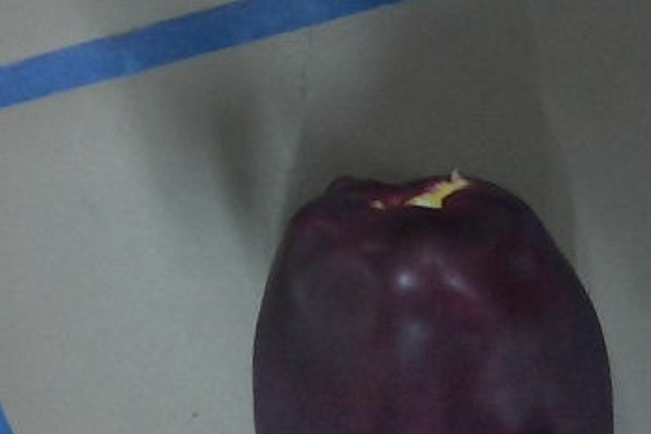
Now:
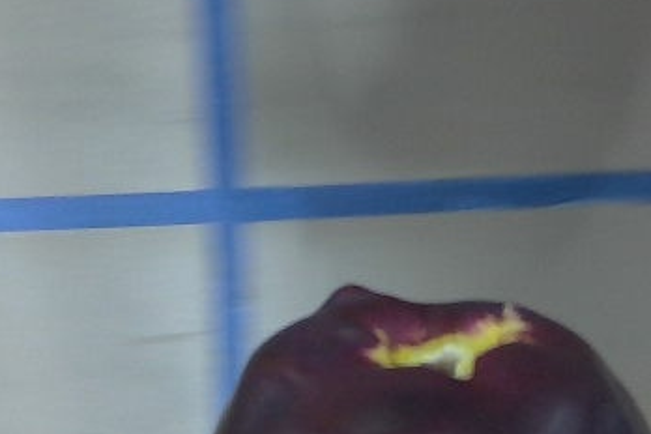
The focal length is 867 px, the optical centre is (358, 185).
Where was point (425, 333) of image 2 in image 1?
moved
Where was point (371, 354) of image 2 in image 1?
moved
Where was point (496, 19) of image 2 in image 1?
out of view
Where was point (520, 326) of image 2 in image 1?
moved
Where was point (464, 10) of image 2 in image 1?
out of view
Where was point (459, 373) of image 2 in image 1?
moved
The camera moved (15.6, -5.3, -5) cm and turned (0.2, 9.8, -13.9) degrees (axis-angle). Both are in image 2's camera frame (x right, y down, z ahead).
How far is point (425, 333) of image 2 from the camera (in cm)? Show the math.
Match in image 1: it moved, so can't triangulate
Depth ~ 17.7 cm
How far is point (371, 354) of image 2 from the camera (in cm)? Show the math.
Match in image 1: it moved, so can't triangulate
Depth ~ 17.1 cm
